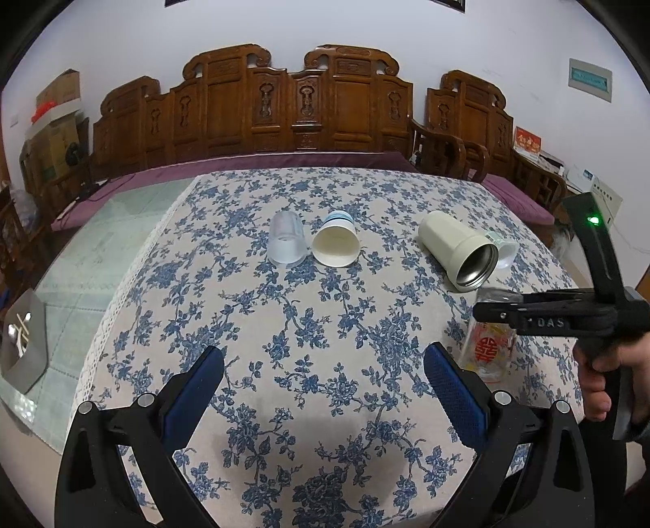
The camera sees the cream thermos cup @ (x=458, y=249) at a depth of 32.0 centimeters.
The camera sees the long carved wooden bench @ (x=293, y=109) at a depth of 111.8 centimeters.
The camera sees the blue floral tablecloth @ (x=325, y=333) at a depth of 29.6 centimeters.
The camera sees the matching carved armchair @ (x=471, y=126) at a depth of 116.6 centimeters.
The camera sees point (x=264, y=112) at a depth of 111.0 centimeters.
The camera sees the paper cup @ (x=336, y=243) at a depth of 36.6 centimeters.
